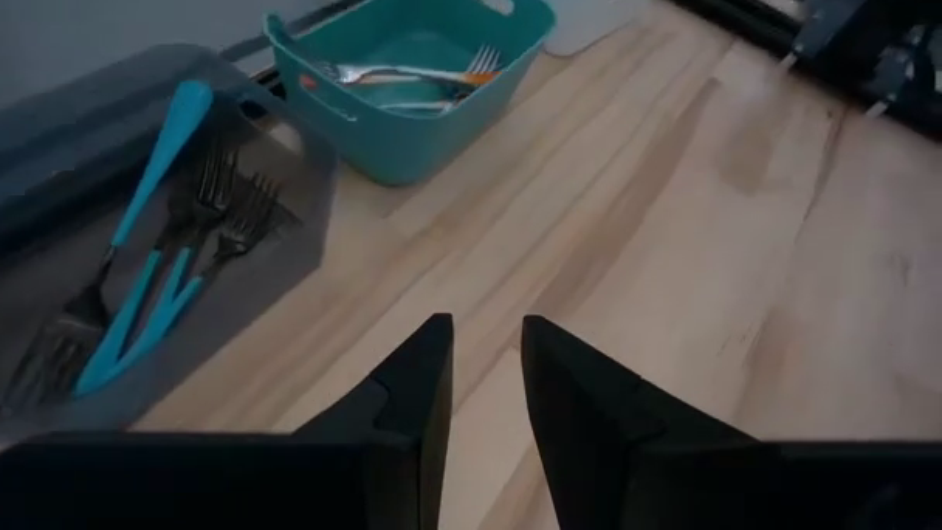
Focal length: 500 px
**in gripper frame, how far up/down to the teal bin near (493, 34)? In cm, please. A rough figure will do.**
The gripper should go 9 centimeters up.

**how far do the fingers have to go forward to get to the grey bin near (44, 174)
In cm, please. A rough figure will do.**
18 centimeters.

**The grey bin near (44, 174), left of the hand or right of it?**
Hmm, left.

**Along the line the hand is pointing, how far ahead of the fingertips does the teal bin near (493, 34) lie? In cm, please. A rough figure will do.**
The teal bin near (493, 34): 38 centimeters.

